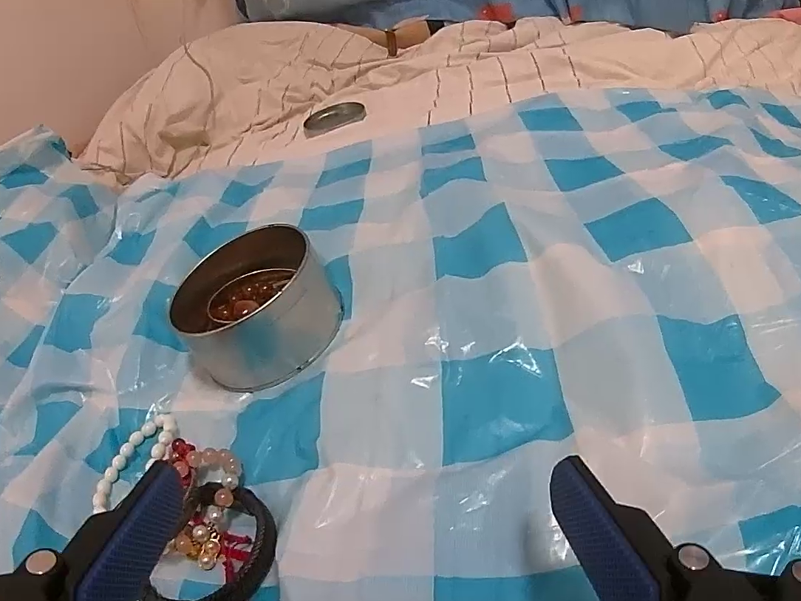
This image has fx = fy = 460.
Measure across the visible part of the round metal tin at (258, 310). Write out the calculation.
Real span ~ 9.2 cm
Opposite edges: (186, 347), (327, 275)
Span in pixels = sqrt((327 - 186)**2 + (347 - 275)**2) = 158 px
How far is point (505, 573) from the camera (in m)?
0.129
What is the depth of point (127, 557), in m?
0.076
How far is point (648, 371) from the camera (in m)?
0.167
